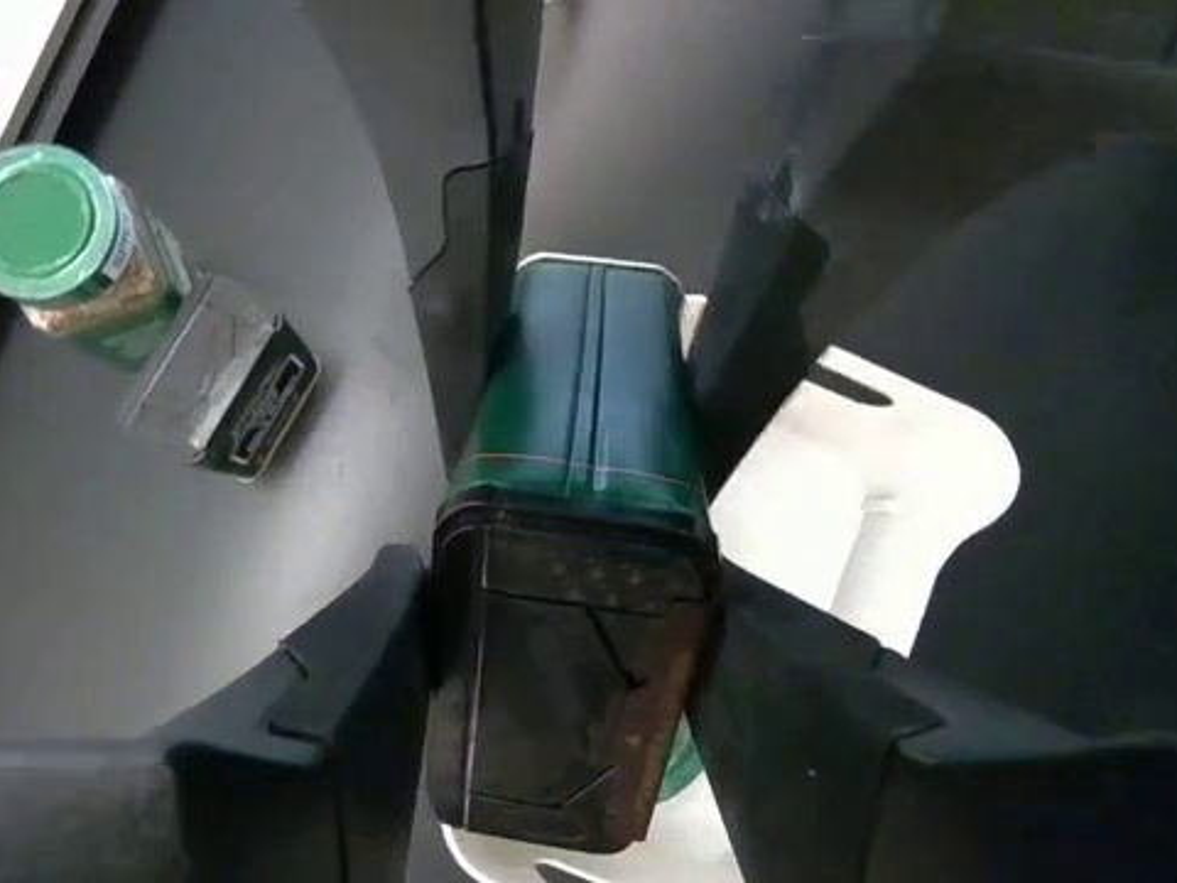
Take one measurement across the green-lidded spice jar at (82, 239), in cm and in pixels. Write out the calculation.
Physical span ≈ 4.8 cm
Endpoints: (26, 315), (123, 185)
Span in the image = √((123 − 26)² + (315 − 185)²) = 162 px
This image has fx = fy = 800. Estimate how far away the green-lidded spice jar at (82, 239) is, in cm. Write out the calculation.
Distance = focal length × physical span ÷ span in the image = 800 × 4.8 ÷ 162 = 23.7 cm
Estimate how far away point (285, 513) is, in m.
0.331
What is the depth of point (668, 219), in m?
0.353
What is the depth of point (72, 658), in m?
0.320
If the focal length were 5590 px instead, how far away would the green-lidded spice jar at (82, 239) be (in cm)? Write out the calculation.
Distance = focal length × physical span ÷ span in the image = 5590 × 4.8 ÷ 162 = 165.6 cm
